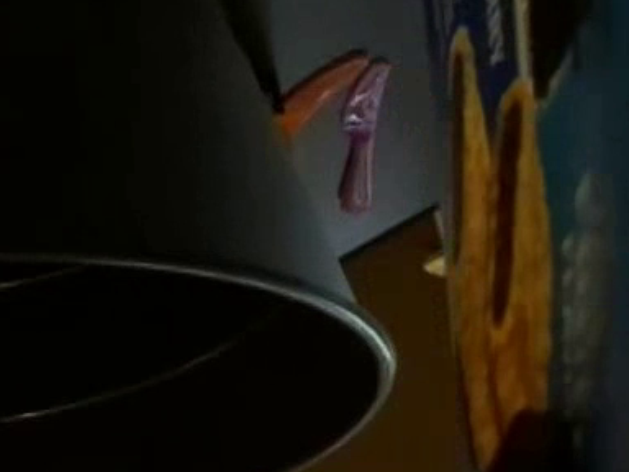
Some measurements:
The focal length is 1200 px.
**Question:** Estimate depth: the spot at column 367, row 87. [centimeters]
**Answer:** Roughly 71.8 cm from the viewpoint.

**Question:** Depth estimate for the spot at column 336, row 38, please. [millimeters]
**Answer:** Approximately 672 mm.

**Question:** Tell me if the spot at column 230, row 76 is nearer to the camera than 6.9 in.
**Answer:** no

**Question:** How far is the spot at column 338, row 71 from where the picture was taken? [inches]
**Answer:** Depth: 27.5 in.

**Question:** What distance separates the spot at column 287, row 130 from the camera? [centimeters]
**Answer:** Somewhere near 73.2 cm.

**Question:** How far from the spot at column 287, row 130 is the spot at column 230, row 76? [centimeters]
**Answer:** approx 36.9 cm

